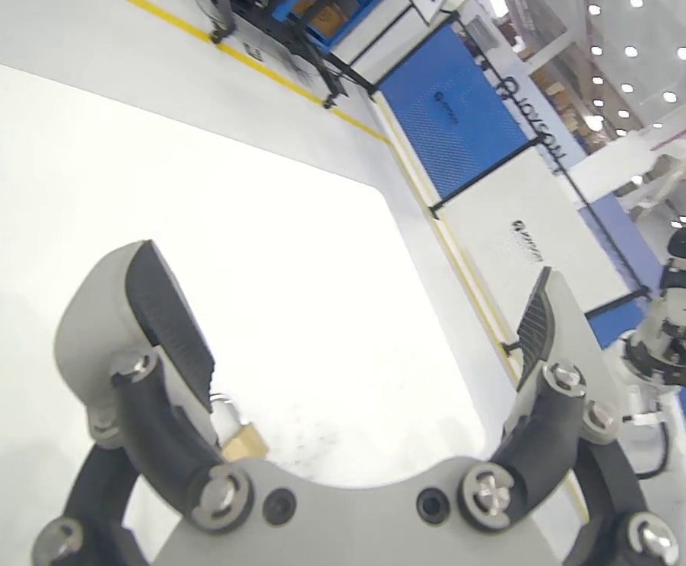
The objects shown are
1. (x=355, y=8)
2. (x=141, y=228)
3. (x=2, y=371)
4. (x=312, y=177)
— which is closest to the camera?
(x=2, y=371)

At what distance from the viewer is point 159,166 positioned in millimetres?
401

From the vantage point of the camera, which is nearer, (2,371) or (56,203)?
(2,371)

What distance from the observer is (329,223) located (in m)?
0.624

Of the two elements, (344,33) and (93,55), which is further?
(344,33)

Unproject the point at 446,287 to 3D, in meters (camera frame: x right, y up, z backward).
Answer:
(0.869, -0.041, -3.007)

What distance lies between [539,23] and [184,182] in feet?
28.505

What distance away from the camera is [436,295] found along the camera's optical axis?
279.8 cm

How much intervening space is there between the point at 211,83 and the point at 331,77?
3.830 ft

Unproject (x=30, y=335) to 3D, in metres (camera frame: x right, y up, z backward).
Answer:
(-0.218, -0.037, -0.259)

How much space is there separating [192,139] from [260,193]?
11.0 cm

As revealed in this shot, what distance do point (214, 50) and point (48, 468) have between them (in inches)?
91.76

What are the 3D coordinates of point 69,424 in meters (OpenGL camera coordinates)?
(-0.187, -0.097, -0.257)

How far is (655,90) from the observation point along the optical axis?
19.562 feet

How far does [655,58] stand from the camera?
583.4 cm

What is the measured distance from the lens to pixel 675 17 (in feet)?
17.987

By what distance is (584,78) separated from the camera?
654.8cm

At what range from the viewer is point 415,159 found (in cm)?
355.7

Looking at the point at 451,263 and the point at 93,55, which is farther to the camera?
the point at 451,263

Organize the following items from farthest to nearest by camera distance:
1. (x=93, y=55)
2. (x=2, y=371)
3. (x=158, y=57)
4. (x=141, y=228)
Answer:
(x=158, y=57) → (x=93, y=55) → (x=141, y=228) → (x=2, y=371)

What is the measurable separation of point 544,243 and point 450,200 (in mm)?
935

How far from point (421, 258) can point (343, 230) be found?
91.53 inches

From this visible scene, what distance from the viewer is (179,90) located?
5.402 ft
